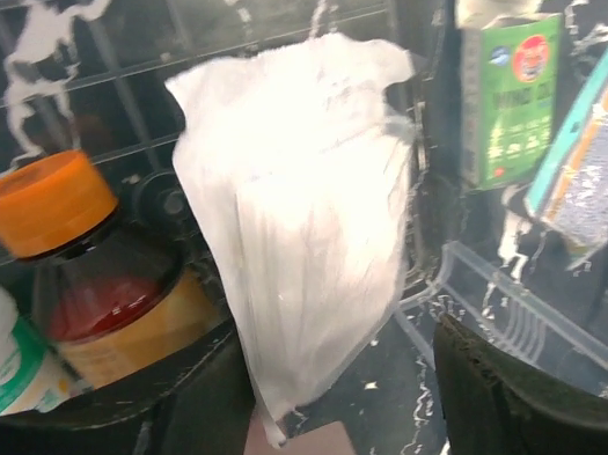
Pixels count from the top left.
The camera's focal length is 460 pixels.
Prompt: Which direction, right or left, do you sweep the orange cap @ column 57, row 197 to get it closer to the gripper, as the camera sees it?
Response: right

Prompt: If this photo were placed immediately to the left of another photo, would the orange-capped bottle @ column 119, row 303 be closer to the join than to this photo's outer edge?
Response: no

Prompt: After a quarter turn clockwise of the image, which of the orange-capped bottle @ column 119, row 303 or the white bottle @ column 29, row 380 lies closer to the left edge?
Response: the white bottle

